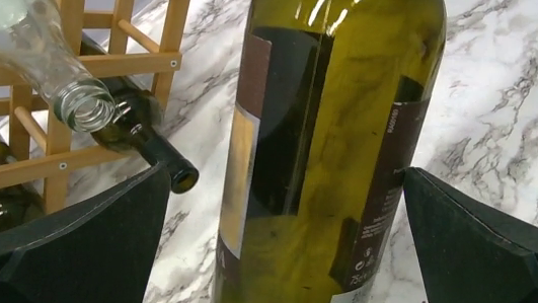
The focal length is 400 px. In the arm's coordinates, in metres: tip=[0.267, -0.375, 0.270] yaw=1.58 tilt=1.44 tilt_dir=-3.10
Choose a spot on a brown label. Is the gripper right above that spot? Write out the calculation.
Brown label: at (403, 126)
Going straight down, the gripper lands at: (286, 176)
Gap right in the image ≈ 0.044 m
Gap up in the image ≈ 0.012 m
Image right, in the arm's axes = (cos(yaw), sin(yaw)) = (cos(1.58), sin(1.58)) = (-0.009, 1.000)
Image up, in the arm's axes = (-sin(yaw), cos(yaw)) = (-1.000, -0.009)
Move = gap right × image right + gap up × image up = 0.044 × (-0.009, 1.000) + 0.012 × (-1.000, -0.009) = (-0.012, 0.044) m
Target = tip + move = (0.267, -0.375) + (-0.012, 0.044) = (0.255, -0.331) m
Distance to move = √((-0.012)² + 0.044²) = 0.046 m
Lined up (within 0.02 m)? 0.046 ≥ 0.02, so no
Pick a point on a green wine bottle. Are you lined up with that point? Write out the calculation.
Green wine bottle: at (4, 208)
Going straight down, the gripper lands at: (286, 176)
Gap right in the image ≈ -0.318 m
Gap up in the image ≈ 0.069 m, ignoring height (the point only appears below the landing spot because of the viewpoint)
Image right, in the arm's axes = (cos(yaw), sin(yaw)) = (cos(1.58), sin(1.58)) = (-0.009, 1.000)
Image up, in the arm's axes = (-sin(yaw), cos(yaw)) = (-1.000, -0.009)
Move = gap right × image right + gap up × image up = -0.318 × (-0.009, 1.000) + 0.069 × (-1.000, -0.009) = (-0.066, -0.319) m
Target = tip + move = (0.267, -0.375) + (-0.066, -0.319) = (0.201, -0.694) m
Distance to move = √((-0.066)² + (-0.319)²) = 0.326 m
Lined up (within 0.02 m)? 0.326 ≥ 0.02, so no
